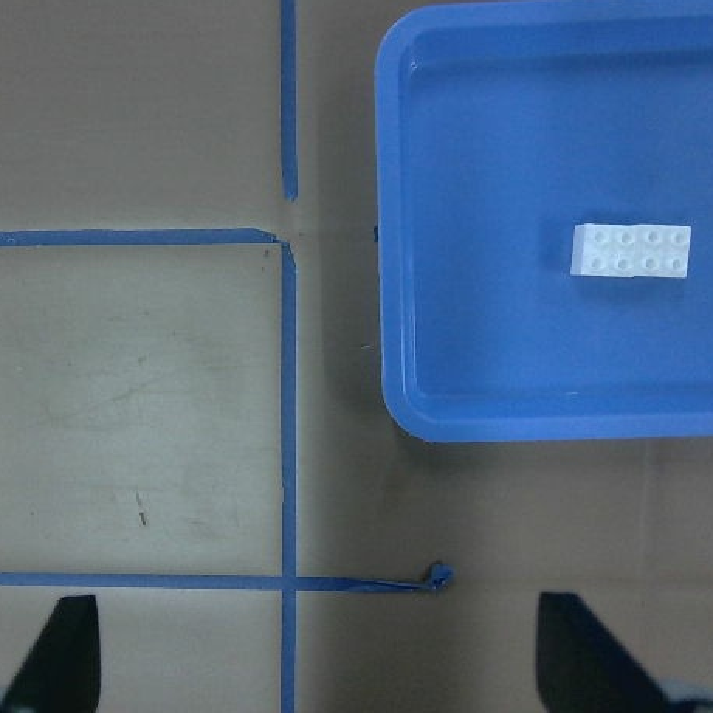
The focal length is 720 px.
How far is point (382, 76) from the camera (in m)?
0.432
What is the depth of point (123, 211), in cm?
48.1
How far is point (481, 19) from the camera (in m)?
0.421
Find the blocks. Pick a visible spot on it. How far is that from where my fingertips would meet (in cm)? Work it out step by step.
Where the fingertips would meet: pixel (321, 601), depth ≈ 16.0 cm
Blocks: pixel (633, 248), depth ≈ 44.5 cm
Forward = object depth - fingertip depth = 44.5 - 16.0 = 28.5 cm
Right of the fingertips ≈ 21.5 cm
Down from the fingertips ≈ -11.6 cm
Straight-line distance = √(forward² + right² + down²) = √(28.5² + 21.5² + (-11.6)²) = 37.5 cm
